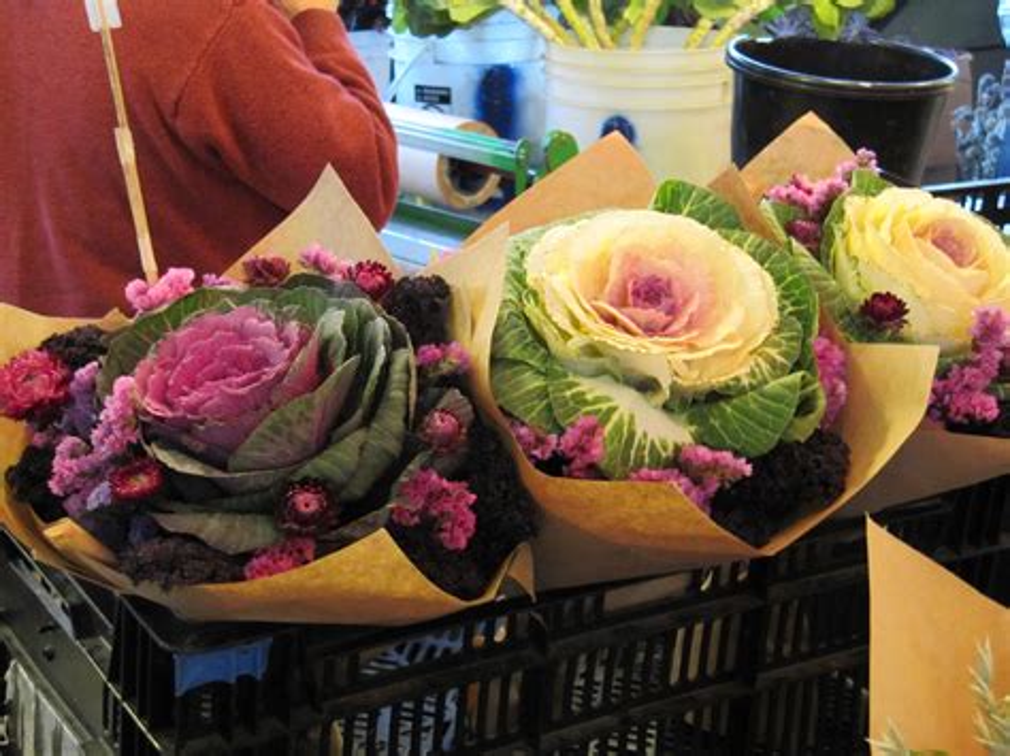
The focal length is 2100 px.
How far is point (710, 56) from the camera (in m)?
2.919
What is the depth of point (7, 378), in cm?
154.4
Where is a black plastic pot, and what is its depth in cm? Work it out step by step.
Pixel: (840, 94)
Endpoints: (734, 84), (942, 107)
Size in pixels = √((942 − 734)² + (107 − 84)²) = 209 px
Real size ≈ 25.2 cm
Depth = focal length × real size / size in pixels = 2100 × 25.2 / 209 = 253.2 cm
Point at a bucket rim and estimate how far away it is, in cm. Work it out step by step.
Pixel: (836, 84)
Endpoints: (727, 60), (955, 79)
Size in pixels = √((955 − 727)² + (79 − 60)²) = 229 px
Real size ≈ 27.6 cm
Depth = focal length × real size / size in pixels = 2100 × 27.6 / 229 = 253.1 cm
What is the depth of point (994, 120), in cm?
319.6
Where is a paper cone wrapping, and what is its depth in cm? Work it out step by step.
Pixel: (657, 507)
Endpoints: (478, 235), (802, 533)
Size in pixels = √((802 − 478)² + (533 − 235)²) = 440 px
Real size ≈ 32.5 cm
Depth = focal length × real size / size in pixels = 2100 × 32.5 / 440 = 155.1 cm
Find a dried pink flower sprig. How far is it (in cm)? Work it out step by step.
Pixel: (699, 473)
Endpoints: (629, 478), (753, 469)
Size in pixels = √((753 − 629)² + (478 − 469)²) = 124 px
Real size ≈ 9.2 cm
Depth = focal length × real size / size in pixels = 2100 × 9.2 / 124 = 155.8 cm
